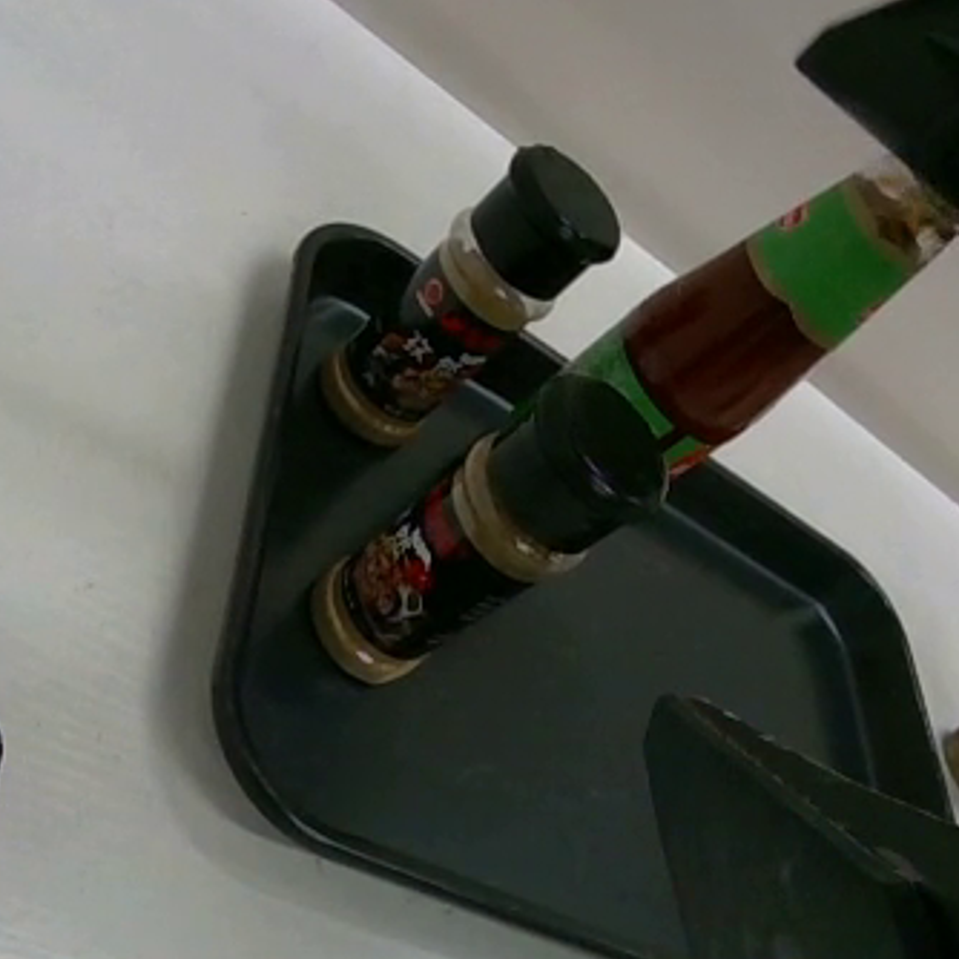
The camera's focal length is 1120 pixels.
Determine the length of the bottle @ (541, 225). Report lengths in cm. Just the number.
10.9
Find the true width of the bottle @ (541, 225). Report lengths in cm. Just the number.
3.5
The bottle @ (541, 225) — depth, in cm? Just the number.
31.5
